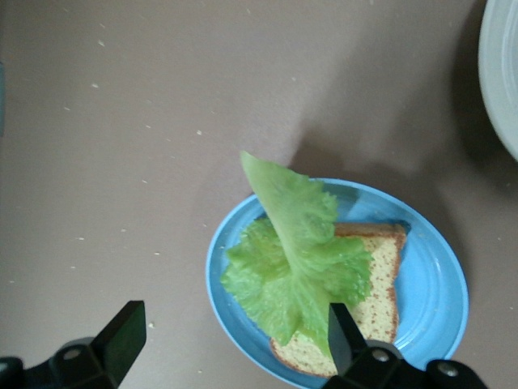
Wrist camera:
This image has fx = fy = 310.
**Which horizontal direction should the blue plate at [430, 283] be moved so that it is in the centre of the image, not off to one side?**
left

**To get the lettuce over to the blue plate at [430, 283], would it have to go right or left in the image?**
right

